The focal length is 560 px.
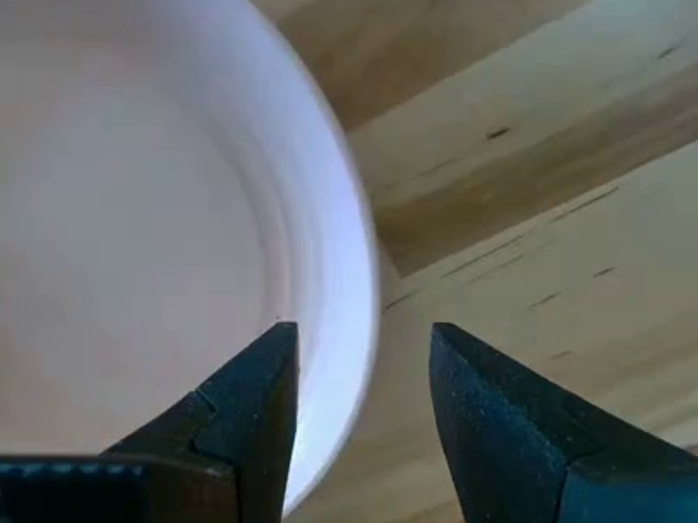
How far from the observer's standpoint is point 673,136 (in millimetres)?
145

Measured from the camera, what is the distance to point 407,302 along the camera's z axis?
16.6 centimetres

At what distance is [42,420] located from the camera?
18.6cm

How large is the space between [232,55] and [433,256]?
0.08 meters

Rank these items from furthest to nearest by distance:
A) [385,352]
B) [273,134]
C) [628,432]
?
[385,352], [273,134], [628,432]

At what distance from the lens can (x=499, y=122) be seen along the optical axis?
14.7cm

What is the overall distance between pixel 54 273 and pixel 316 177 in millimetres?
94

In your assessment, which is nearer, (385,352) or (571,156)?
(571,156)

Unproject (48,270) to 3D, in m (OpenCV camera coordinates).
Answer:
(-0.094, 0.003, 0.169)

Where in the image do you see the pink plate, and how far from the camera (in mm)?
[28,196], 162 mm

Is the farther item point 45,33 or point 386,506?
point 386,506

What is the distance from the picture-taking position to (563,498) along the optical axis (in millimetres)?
62

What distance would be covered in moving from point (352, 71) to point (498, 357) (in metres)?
0.09

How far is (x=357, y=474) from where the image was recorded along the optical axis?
0.19 meters

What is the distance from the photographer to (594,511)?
0.06 meters

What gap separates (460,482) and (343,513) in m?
0.12

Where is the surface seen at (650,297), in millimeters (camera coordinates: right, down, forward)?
(85, 10, 160)

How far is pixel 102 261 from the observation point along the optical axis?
0.17m
